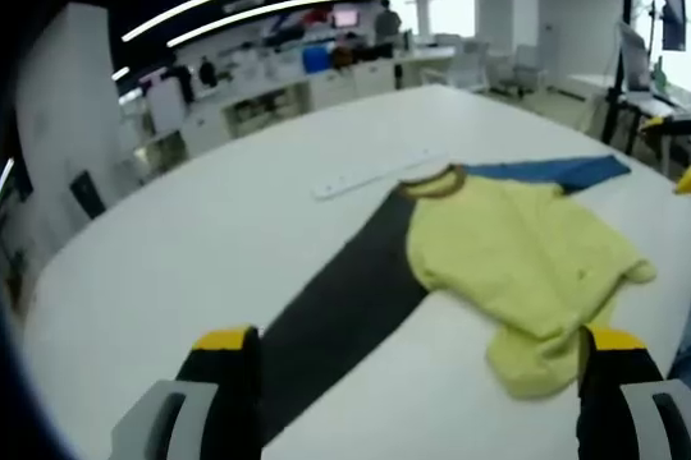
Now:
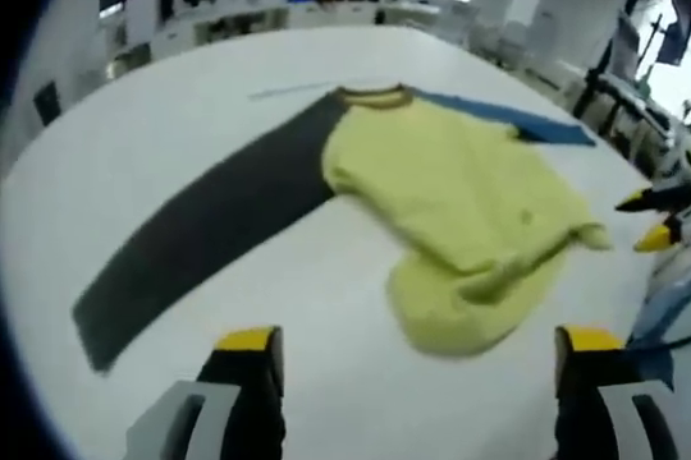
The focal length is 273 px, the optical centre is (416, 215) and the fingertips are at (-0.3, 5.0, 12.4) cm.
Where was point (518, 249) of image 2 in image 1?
[581, 307]
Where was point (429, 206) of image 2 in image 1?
[504, 286]
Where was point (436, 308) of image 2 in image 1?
[526, 369]
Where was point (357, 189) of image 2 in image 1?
[445, 284]
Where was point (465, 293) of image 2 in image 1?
[545, 354]
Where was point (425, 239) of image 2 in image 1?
[508, 317]
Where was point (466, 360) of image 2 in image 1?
[550, 402]
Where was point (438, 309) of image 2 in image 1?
[527, 369]
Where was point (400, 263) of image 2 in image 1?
[493, 339]
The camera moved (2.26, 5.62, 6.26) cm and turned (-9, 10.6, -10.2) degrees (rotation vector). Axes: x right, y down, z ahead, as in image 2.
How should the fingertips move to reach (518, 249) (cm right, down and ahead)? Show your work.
In image 1: (581, 307)
Lens distortion: too large to triangulate
Depth by eye: about 23.2 cm
Right of the camera: about 9.2 cm
Down from the camera: about 3.1 cm
From the fingertips = (right, down, depth) - fingertips = (9.2, 3.1, 23.2) - (-0.3, 5.0, 12.4) = (9.5, -1.9, 10.8) cm
Between the fingers? no
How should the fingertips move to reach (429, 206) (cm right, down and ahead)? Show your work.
In image 1: (504, 286)
Lens distortion: too large to triangulate
Depth by eye: about 24.8 cm
Right of the camera = (x - centre x) * depth / focal length = (429 - 416) * 24.8 / 273 = 1.2 cm
Down from the camera = (y - centre y) * depth / focal length = (206 - 215) * 24.8 / 273 = -0.8 cm
From the fingertips = (right, down, depth) - fingertips = (1.2, -0.8, 24.8) - (-0.3, 5.0, 12.4) = (1.5, -5.8, 12.4) cm
Between the fingers? no
